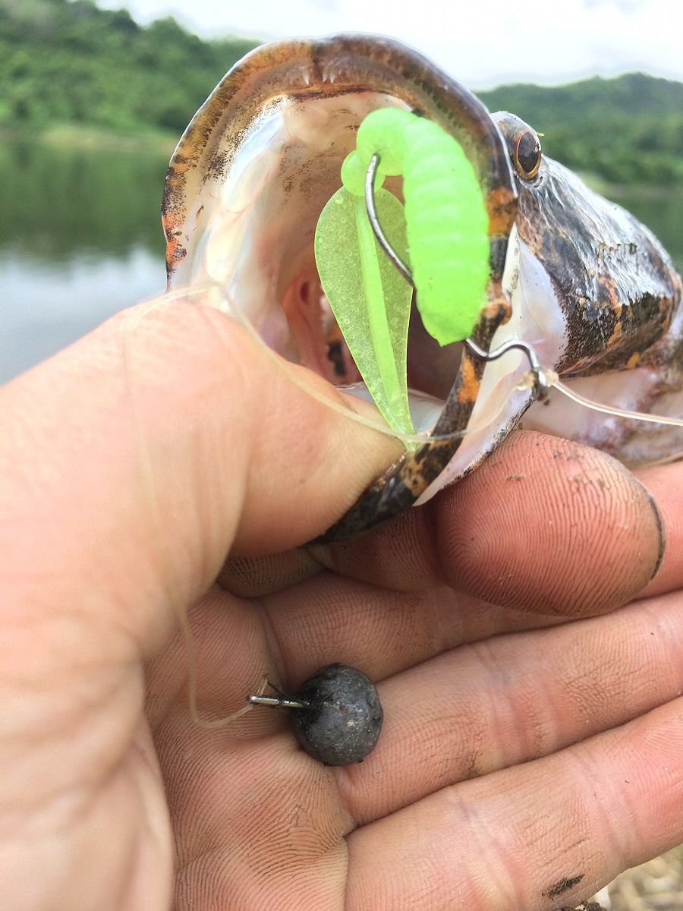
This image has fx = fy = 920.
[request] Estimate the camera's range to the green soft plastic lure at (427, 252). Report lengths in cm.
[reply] approximately 13.2 centimeters
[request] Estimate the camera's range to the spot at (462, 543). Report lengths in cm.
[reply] approximately 17.1 centimeters
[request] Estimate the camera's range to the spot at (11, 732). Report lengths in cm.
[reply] approximately 12.3 centimeters
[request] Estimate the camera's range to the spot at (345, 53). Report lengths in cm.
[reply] approximately 14.2 centimeters
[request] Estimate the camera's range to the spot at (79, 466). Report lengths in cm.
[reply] approximately 12.8 centimeters
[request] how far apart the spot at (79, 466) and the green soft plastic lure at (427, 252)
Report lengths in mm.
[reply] approximately 58 millimeters
